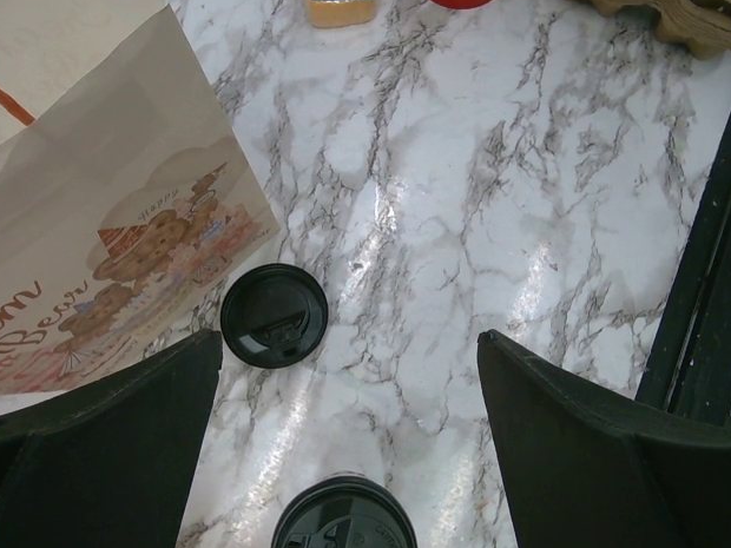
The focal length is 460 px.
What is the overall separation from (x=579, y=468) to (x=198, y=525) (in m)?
0.38

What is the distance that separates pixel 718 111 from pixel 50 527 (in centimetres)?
61.0

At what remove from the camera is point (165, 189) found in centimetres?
24.5

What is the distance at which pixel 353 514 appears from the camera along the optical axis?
271 millimetres

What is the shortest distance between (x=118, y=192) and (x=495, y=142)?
35.5 centimetres

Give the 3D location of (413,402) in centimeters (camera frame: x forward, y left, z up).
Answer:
(40.0, -4.2, -11.2)

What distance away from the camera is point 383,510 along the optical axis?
0.27 metres

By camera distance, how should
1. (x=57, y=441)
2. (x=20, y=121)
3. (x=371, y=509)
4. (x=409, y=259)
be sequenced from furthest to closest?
(x=409, y=259)
(x=371, y=509)
(x=20, y=121)
(x=57, y=441)

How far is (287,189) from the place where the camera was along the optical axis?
44.0 centimetres

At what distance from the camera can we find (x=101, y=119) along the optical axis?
17.8 cm

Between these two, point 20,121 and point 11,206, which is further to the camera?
point 11,206

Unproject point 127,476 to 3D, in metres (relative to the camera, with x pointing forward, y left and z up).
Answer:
(0.092, 0.048, -0.041)

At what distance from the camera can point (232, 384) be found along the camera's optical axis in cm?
39.9

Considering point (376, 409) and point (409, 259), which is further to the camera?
point (409, 259)

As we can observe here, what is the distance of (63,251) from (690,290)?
19.67 inches

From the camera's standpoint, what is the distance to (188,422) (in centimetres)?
12.2

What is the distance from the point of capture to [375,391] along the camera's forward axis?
40.1cm

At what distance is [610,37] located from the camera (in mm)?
486

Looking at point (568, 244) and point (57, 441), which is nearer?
point (57, 441)

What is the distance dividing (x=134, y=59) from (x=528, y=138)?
1.257 ft

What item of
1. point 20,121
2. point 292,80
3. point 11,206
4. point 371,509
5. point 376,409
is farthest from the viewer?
point 292,80

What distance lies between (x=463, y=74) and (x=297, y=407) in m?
0.36

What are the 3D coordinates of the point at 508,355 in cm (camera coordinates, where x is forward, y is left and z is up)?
(11.8, -3.7, -2.1)
